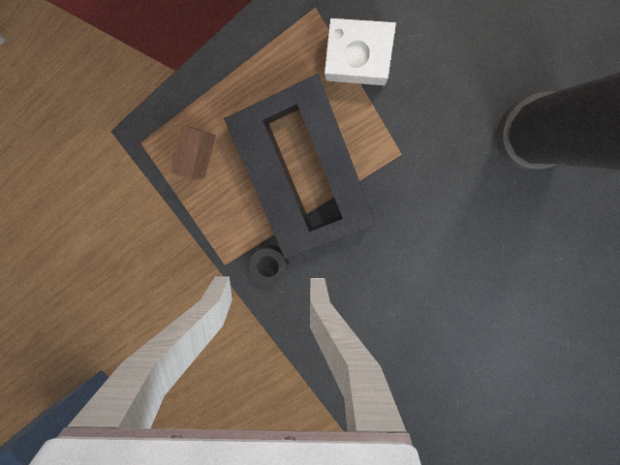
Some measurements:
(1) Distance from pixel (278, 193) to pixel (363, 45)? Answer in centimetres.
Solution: 20.4
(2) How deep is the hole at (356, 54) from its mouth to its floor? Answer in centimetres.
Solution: 0.7
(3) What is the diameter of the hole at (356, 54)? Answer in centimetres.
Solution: 3.0
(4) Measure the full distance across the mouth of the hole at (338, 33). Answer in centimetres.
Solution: 1.1
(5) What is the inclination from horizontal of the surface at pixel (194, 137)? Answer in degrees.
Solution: 0
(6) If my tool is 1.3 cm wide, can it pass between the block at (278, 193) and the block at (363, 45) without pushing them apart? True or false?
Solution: False
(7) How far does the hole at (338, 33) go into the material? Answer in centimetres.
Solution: 0.4
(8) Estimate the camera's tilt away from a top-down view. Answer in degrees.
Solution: 13
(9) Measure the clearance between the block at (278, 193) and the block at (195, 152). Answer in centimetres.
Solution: 3.0
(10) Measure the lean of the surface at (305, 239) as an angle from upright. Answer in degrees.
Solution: 90
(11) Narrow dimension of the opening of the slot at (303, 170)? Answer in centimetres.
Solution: 4.8
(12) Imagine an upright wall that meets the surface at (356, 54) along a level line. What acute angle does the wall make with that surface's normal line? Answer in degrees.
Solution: 0
